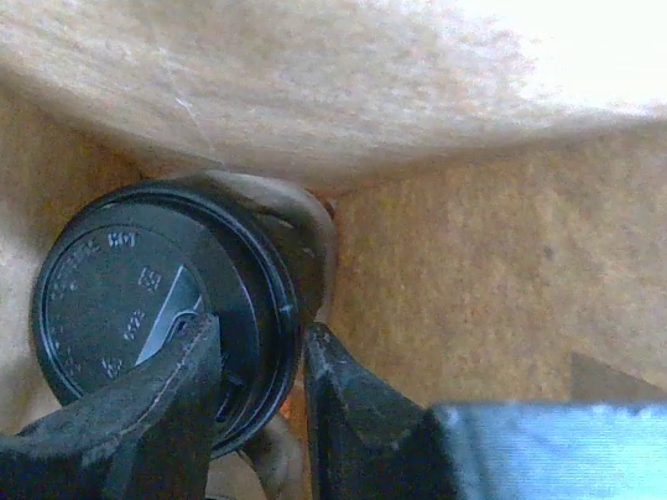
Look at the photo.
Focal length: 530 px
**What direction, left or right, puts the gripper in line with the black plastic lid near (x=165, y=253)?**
left

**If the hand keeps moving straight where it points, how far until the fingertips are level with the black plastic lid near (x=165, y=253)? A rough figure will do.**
1 cm

